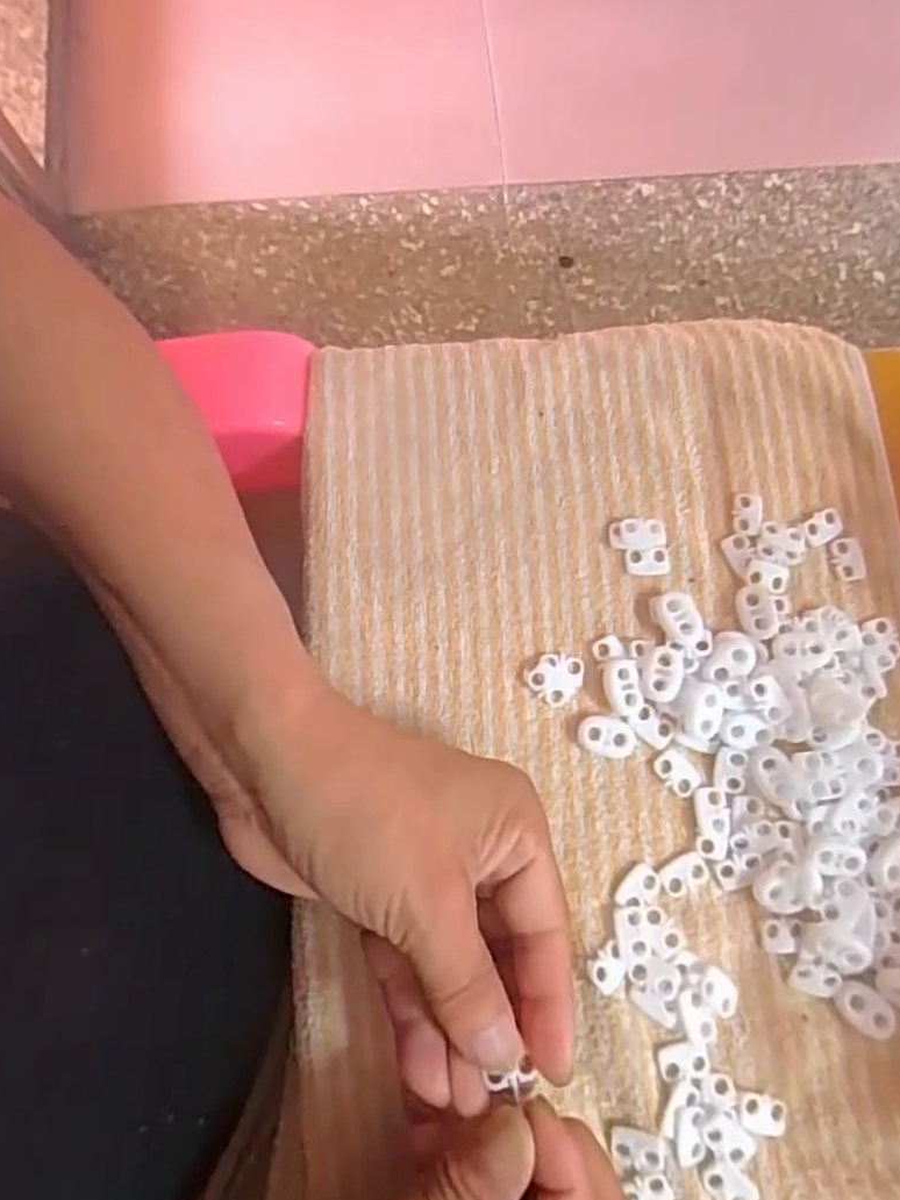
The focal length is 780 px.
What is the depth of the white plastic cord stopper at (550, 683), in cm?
31.4
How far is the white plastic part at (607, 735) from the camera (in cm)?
31.0
